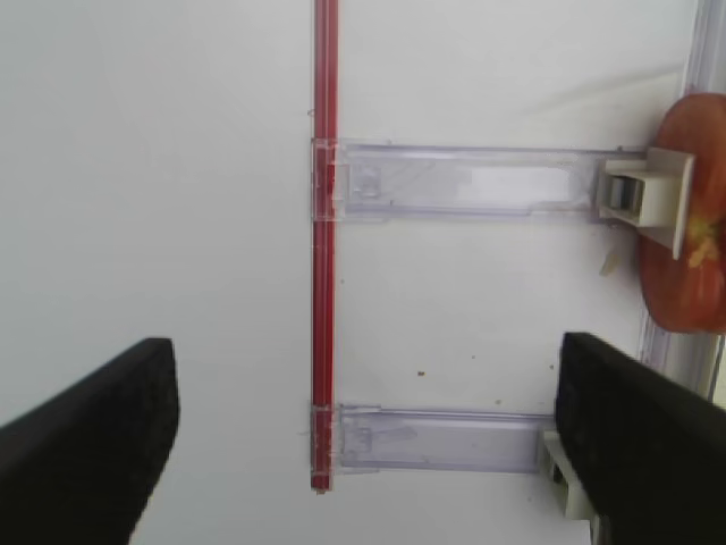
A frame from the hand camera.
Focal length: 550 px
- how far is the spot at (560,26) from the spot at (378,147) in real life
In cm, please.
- Approx. 9.5 cm
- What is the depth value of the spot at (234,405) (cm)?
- Approx. 29.9 cm
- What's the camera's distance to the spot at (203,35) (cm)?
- Approx. 25.1 cm
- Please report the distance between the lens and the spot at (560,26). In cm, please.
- Approx. 24.5 cm
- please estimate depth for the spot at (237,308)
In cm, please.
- Approx. 28.5 cm
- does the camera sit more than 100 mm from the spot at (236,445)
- Yes
